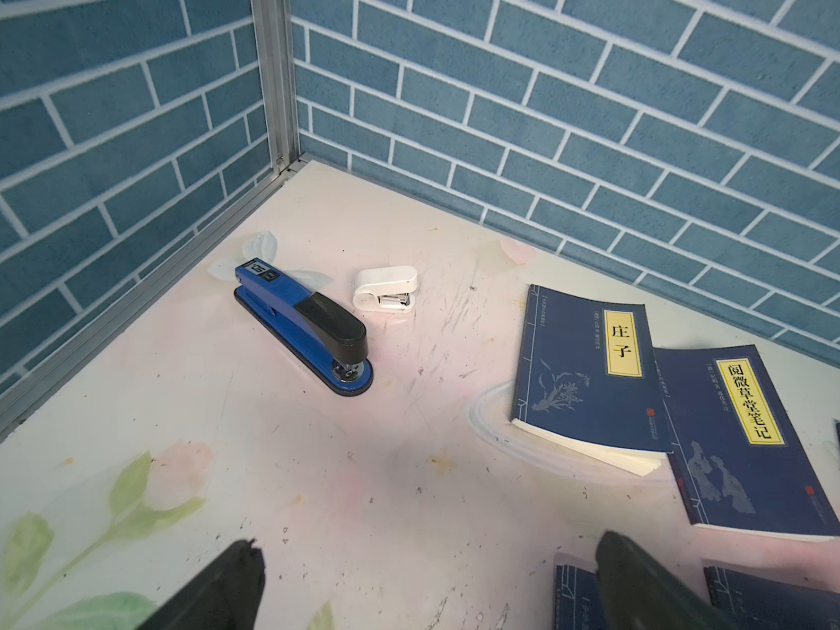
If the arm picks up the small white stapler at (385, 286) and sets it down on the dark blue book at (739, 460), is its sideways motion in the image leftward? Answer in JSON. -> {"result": "no"}
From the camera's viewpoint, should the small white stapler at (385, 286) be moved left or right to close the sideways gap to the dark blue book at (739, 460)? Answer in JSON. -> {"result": "right"}
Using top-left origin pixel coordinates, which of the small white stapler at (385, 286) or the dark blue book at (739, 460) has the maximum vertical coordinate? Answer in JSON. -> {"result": "the dark blue book"}
